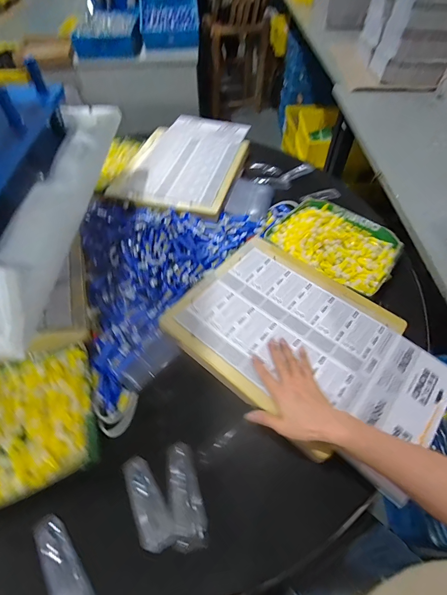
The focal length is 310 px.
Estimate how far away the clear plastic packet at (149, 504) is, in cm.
42.1
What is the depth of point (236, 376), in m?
0.55
